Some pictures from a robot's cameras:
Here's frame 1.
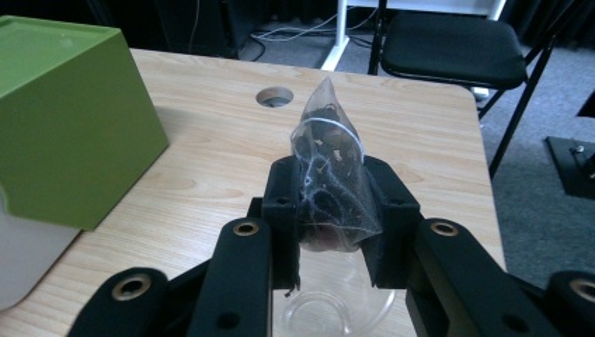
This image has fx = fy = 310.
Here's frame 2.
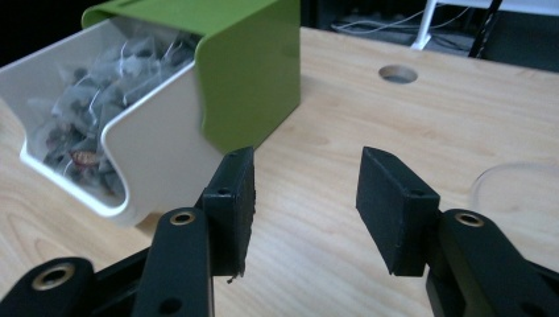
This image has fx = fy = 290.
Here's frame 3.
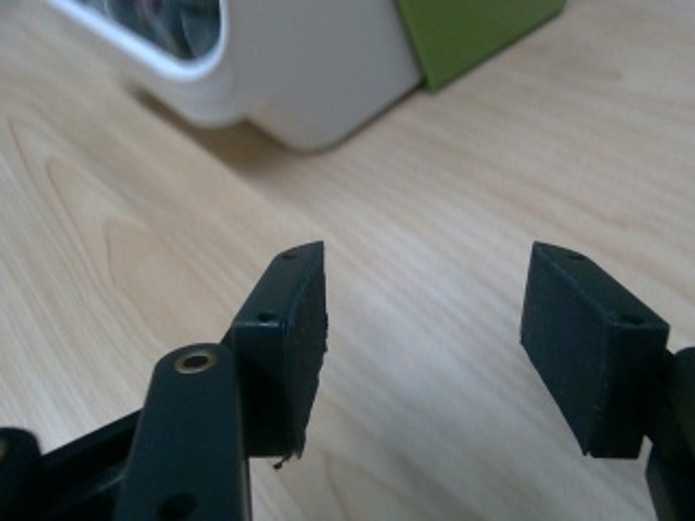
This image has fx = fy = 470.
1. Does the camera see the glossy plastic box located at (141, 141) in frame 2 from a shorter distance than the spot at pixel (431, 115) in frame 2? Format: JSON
{"estimate": true}
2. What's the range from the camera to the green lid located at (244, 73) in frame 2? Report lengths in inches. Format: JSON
{"estimate_in": 9.2}
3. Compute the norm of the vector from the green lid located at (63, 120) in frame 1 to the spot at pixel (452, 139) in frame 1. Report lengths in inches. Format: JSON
{"estimate_in": 14.0}
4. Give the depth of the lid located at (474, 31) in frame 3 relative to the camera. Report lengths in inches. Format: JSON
{"estimate_in": 8.6}
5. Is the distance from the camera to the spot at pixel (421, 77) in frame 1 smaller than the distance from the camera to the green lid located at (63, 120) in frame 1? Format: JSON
{"estimate": false}
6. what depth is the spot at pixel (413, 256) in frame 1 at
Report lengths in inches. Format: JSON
{"estimate_in": 3.0}
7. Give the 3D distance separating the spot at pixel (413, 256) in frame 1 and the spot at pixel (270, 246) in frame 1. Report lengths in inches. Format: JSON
{"estimate_in": 1.5}
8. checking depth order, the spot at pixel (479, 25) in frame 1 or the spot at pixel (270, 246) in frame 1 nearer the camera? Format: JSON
{"estimate": "spot at pixel (270, 246) in frame 1"}
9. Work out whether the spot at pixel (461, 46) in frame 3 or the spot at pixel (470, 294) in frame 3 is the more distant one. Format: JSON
{"estimate": "spot at pixel (461, 46) in frame 3"}
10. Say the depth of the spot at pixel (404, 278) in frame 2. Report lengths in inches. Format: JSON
{"estimate_in": 7.8}
